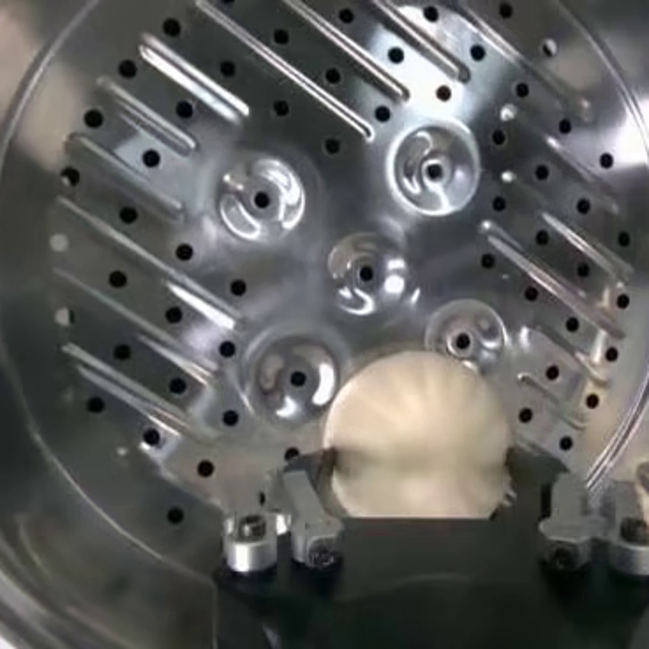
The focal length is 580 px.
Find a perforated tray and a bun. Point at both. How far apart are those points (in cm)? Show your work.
Perforated tray: at (355, 194), depth ~ 23.4 cm
Bun: at (413, 434), depth ~ 23.3 cm
Offset in the image plane ~ 9.9 cm
Depth offset = 23.4 - 23.3 = 0.1 cm
Straight-line distance = sqrt(offset in the image plane**2 + depth offset**2) = sqrt(9.9**2 + 0.1**2) = 9.9 cm
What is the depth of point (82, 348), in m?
0.215
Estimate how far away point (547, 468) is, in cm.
20.8
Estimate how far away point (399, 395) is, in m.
0.235
